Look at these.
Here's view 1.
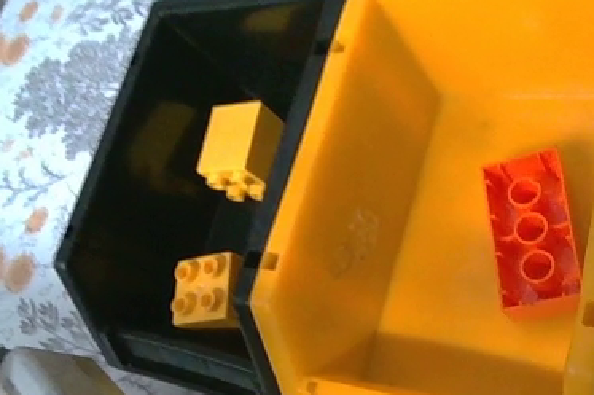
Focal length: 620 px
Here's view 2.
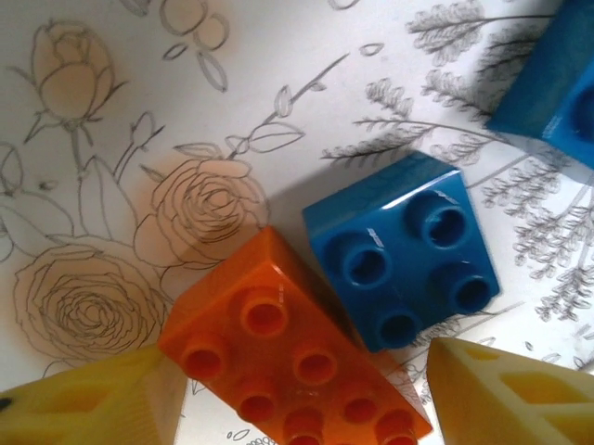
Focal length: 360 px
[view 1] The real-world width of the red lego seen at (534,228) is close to 1.2in.
